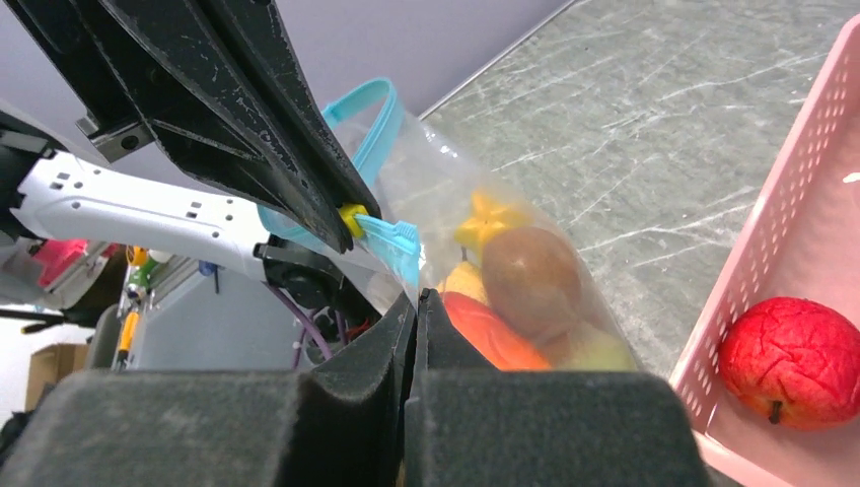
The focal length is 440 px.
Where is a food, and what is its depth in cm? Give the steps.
Location: (789, 350)
Opposite edges: (789, 297), (789, 426)
Size in pixels = 426 − 297 = 129 px
True size ≈ 6.9 cm
Distance from the camera = focal length × true size ÷ size in pixels = 440 × 6.9 ÷ 129 = 23.5 cm
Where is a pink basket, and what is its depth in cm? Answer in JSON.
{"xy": [795, 253], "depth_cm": 29.9}
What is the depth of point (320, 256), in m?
0.381
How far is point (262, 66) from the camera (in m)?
0.131
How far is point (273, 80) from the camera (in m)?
0.133
